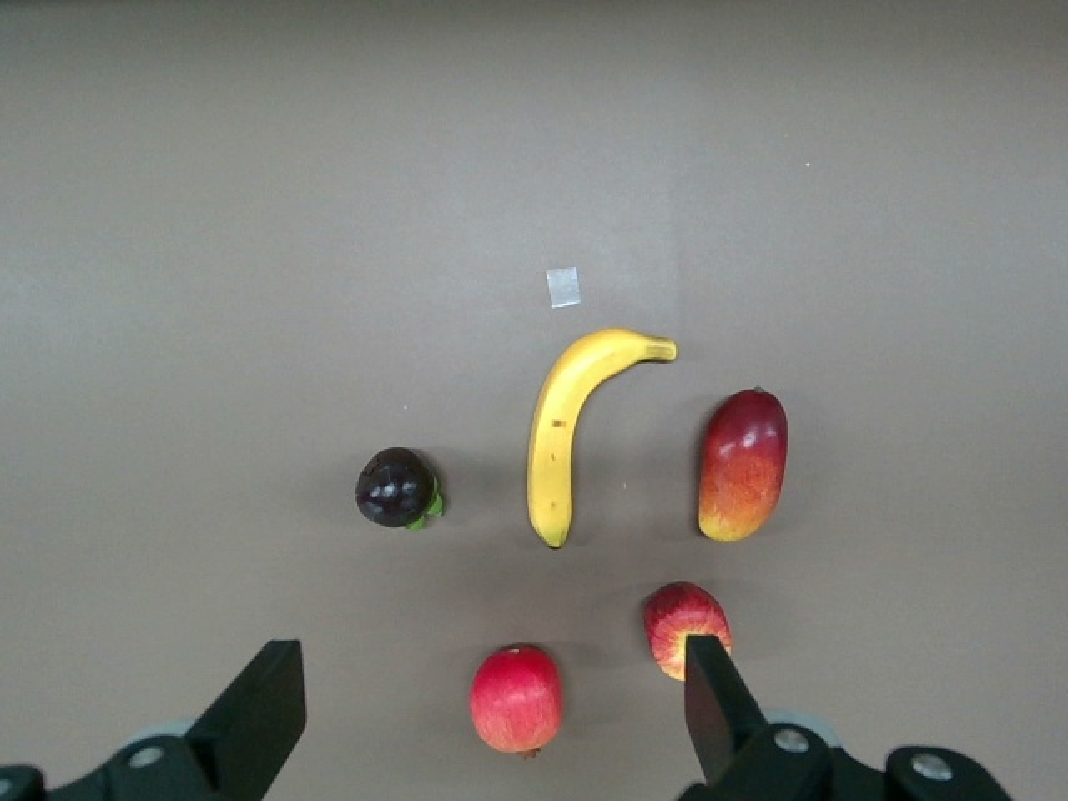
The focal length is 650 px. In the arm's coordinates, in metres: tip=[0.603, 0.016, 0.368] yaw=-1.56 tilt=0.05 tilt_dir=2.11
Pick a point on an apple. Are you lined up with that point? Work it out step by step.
Apple: at (680, 609)
Where the gripper would land: (543, 440)
Error right in the image ≈ 0.101 m
Error up in the image ≈ -0.127 m
Image right, in the arm's axes = (cos(yaw), sin(yaw)) = (cos(-1.56), sin(-1.56)) = (0.011, -1.000)
Image up, in the arm's axes = (-sin(yaw), cos(yaw)) = (1.000, 0.011)
Move = error right × image right + error up × image up = 0.101 × (0.011, -1.000) + (-0.127) × (1.000, 0.011) = (-0.126, -0.102) m
Target = tip + move = (0.603, 0.016) + (-0.126, -0.102) = (0.477, -0.086) m
Distance to move = √((-0.126)² + (-0.102)²) = 0.162 m
Lined up (within 0.02 m)? 0.162 ≥ 0.02, so no
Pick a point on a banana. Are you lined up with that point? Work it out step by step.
Banana: at (603, 354)
Where the gripper would land: (543, 440)
Error right in the image ≈ 0.047 m
Error up in the image ≈ 0.064 m
Image right, in the arm's axes = (cos(yaw), sin(yaw)) = (cos(-1.56), sin(-1.56)) = (0.011, -1.000)
Image up, in the arm's axes = (-sin(yaw), cos(yaw)) = (1.000, 0.011)
Move = error right × image right + error up × image up = 0.047 × (0.011, -1.000) + 0.064 × (1.000, 0.011) = (0.065, -0.046) m
Target = tip + move = (0.603, 0.016) + (0.065, -0.046) = (0.668, -0.030) m
Distance to move = √(0.065² + (-0.046)²) = 0.080 m
Lined up (within 0.02 m)? 0.080 ≥ 0.02, so no
